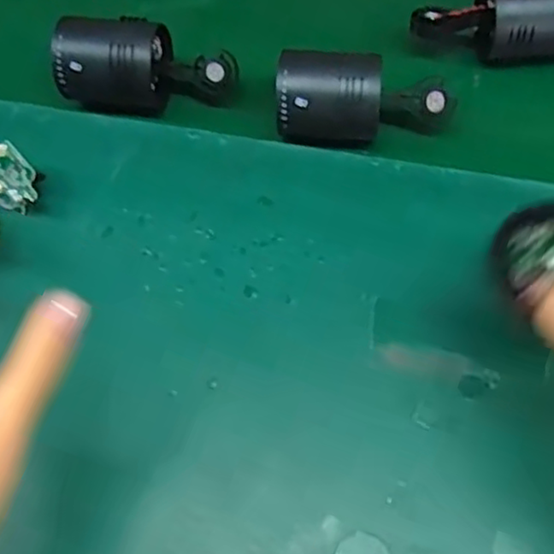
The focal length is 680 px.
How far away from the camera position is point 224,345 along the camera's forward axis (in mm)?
396

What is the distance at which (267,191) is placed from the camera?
17.58 inches

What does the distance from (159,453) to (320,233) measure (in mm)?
163

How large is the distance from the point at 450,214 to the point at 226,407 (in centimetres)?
18.3

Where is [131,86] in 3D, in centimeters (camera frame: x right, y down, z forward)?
(-9.4, -12.4, 45.3)

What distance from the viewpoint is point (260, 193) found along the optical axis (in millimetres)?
446

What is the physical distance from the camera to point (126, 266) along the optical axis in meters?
0.419

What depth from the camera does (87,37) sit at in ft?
1.503

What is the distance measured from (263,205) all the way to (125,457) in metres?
0.175

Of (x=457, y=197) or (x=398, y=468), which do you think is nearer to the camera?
(x=398, y=468)

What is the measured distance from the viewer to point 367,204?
43.6 centimetres

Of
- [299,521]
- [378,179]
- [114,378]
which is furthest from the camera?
[378,179]

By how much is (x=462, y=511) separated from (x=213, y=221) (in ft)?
0.740

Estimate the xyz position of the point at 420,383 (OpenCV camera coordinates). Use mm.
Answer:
(81, 60, 379)

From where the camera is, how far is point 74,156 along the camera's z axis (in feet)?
1.523

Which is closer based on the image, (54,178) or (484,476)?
(484,476)

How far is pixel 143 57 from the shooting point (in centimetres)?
45.0

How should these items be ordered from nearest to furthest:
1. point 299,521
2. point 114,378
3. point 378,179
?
1. point 299,521
2. point 114,378
3. point 378,179

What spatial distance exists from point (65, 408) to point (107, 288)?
7.2cm

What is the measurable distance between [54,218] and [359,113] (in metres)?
0.203

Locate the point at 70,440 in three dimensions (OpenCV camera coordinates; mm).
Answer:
(-114, 90, 382)

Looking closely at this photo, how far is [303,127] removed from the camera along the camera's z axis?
44.1 centimetres

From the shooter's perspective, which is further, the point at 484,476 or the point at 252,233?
the point at 252,233
